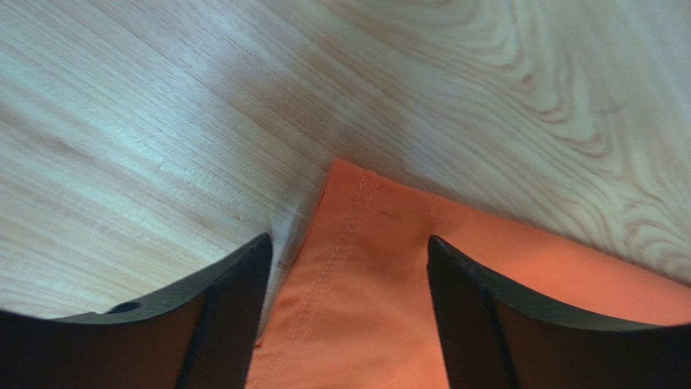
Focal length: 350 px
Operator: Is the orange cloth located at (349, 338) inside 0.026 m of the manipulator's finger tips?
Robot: no
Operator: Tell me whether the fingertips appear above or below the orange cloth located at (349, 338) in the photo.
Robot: above
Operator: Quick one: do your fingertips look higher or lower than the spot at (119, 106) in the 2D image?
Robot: lower
